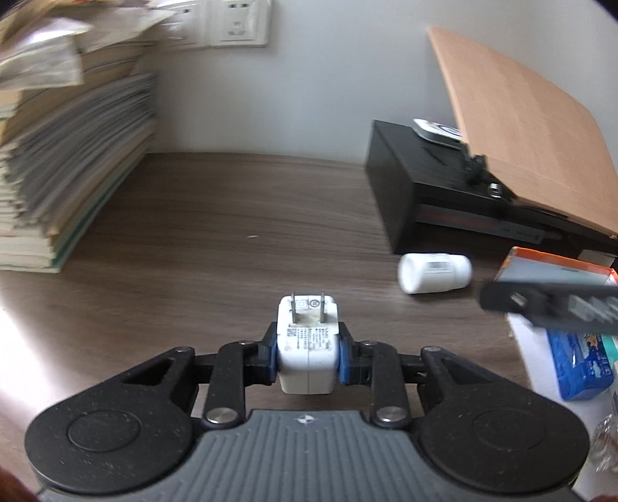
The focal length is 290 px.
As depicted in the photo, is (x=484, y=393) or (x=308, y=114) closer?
(x=484, y=393)

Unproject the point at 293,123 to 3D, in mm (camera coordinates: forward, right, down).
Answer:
(377, -21, -200)

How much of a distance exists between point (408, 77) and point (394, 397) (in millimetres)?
403

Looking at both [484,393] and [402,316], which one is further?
[402,316]

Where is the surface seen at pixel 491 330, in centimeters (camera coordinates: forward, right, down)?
(20.0, 15.1, 5.5)

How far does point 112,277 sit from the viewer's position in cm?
20.0

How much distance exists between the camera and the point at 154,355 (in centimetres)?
16.0

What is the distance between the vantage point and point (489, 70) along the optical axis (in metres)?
0.249

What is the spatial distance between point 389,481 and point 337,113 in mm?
410

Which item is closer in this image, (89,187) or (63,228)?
(63,228)

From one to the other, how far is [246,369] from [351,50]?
387 millimetres

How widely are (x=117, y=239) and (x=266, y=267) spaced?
0.501ft

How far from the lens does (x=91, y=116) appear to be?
20.2 cm

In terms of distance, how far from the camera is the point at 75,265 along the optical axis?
7.98 inches

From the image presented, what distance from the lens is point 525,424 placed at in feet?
0.148

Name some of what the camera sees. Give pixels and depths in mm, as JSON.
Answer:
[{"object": "charger", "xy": [308, 350], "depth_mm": 112}]

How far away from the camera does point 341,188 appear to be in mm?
339

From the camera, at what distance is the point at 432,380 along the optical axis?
0.077 m
